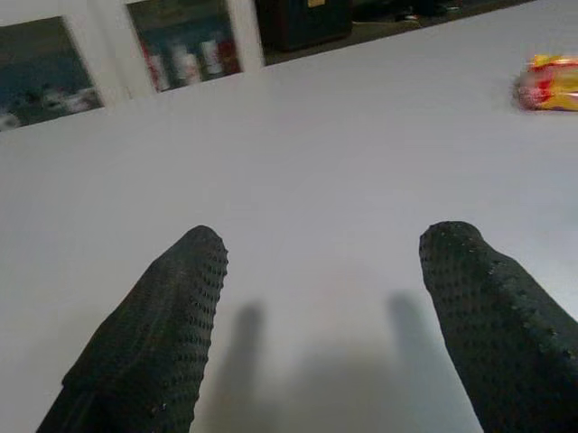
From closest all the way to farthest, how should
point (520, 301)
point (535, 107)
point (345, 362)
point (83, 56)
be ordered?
1. point (520, 301)
2. point (345, 362)
3. point (535, 107)
4. point (83, 56)

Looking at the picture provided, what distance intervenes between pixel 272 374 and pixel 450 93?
32.3cm

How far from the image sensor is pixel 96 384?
0.178 ft

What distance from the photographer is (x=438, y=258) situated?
0.299 feet

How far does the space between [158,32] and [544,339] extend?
102.0 centimetres

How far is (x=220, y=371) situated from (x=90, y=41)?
917 millimetres

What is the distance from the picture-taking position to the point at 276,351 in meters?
0.151

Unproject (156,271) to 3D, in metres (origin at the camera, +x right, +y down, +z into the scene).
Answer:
(-0.028, 0.012, 0.075)

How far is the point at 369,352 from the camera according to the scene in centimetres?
14.4

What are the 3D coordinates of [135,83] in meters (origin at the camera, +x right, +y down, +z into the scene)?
(-0.381, -0.323, 0.891)

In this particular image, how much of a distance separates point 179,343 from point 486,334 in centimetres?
5.8

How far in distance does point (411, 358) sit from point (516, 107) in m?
0.266

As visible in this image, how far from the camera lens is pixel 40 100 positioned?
34.03 inches

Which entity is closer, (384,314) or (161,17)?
(384,314)

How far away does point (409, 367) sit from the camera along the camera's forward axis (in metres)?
0.136

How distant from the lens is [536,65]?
1.041ft

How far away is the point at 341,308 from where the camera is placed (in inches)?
6.44

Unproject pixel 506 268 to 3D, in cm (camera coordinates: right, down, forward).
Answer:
(4.2, 1.0, 7.0)

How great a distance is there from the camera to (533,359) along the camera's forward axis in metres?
0.058

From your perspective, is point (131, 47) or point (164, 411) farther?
point (131, 47)

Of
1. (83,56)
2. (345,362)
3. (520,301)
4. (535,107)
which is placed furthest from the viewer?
(83,56)

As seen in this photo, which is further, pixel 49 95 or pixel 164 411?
pixel 49 95
